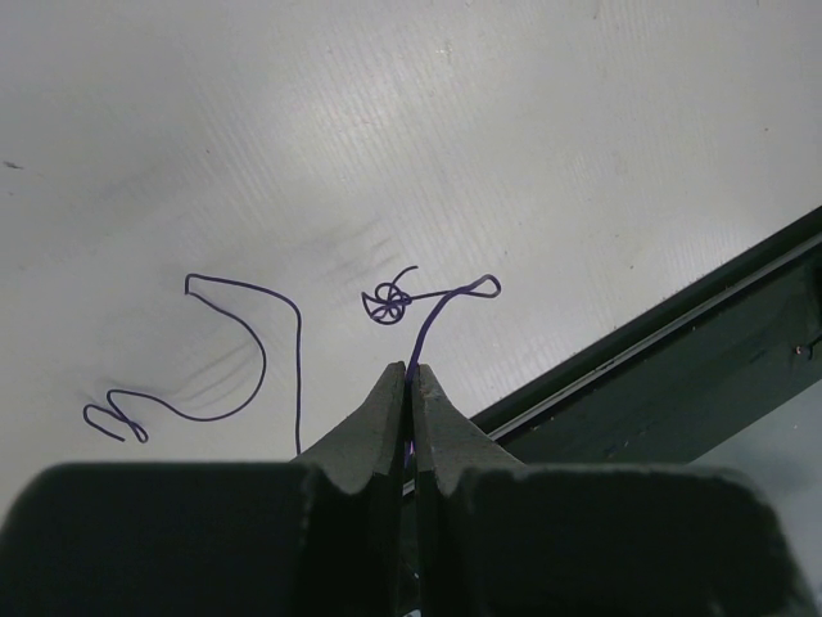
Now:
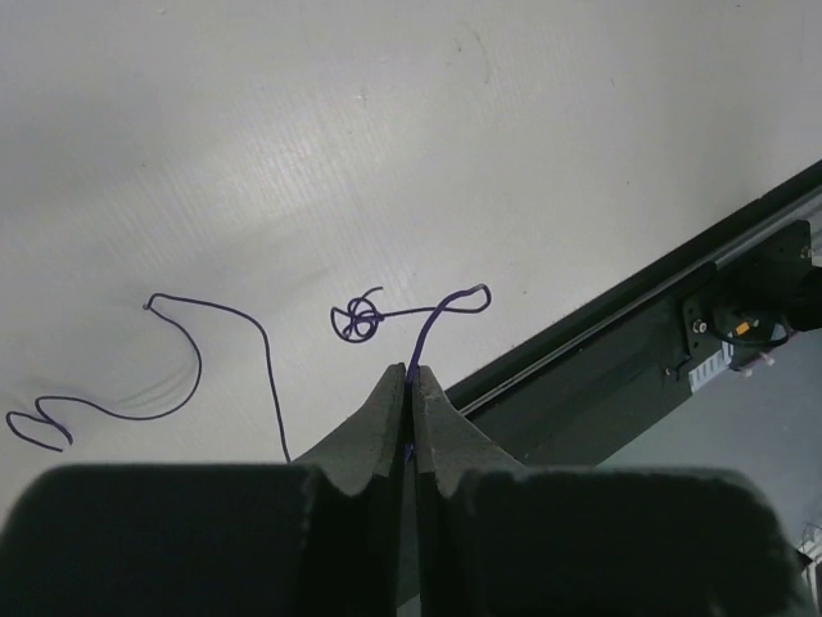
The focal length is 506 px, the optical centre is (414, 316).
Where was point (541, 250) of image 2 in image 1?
[653, 217]
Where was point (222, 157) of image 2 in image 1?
[291, 135]
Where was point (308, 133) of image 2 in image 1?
[384, 99]
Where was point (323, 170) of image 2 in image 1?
[401, 141]
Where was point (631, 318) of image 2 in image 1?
[757, 290]
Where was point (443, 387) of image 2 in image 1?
[536, 374]
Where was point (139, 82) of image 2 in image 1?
[196, 57]
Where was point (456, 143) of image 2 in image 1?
[556, 97]
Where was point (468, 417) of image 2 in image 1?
[562, 404]
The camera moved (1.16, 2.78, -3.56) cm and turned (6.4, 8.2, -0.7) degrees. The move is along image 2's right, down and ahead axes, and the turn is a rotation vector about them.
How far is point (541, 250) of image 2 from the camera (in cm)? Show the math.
Match in image 1: (653, 217)
Lens distortion: small
Corrected for the turn = (653, 217) rotated by (-6.4, -8.2, 0.7) degrees = (567, 281)
Shift in y = 281 − 250 = 31 px
Pixels from centre = 281 − 316 = -35 px
Depth = (focal length × move down − pixels from centre × move ahead) / shift = (506 × 2.78 − (-35) × (-3.56)) / 31 = (1406.68 − 124.6) / 31 = 1282.08 / 31 = 41.4 cm
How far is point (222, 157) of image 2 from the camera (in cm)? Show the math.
Match in image 1: (291, 135)
Lens distortion: small
Corrected for the turn = (291, 135) rotated by (-6.4, -8.2, 0.7) degrees = (219, 188)
Shift in y = 188 − 157 = 31 px
Pixels from centre = 188 − 316 = -128 px
Depth = (focal length × move down − pixels from centre × move ahead) / shift = (506 × 2.78 − (-128) × (-3.56)) / 31 = (1406.68 − 455.68) / 31 = 951 / 31 = 30.7 cm
